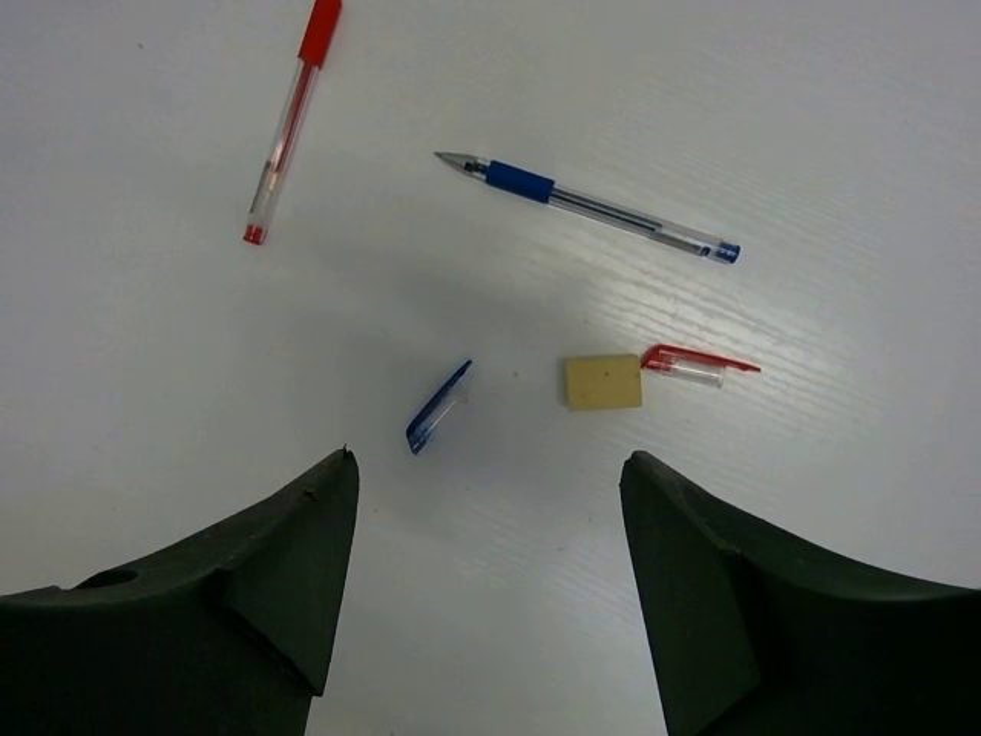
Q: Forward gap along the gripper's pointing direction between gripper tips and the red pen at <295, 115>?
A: The red pen at <295, 115>: 18.6 cm.
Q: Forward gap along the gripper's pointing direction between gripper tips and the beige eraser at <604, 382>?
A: The beige eraser at <604, 382>: 8.9 cm.
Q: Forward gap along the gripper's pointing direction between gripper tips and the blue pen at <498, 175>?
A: The blue pen at <498, 175>: 15.6 cm.
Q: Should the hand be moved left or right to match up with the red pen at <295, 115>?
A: left
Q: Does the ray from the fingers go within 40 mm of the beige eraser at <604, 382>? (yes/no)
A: No
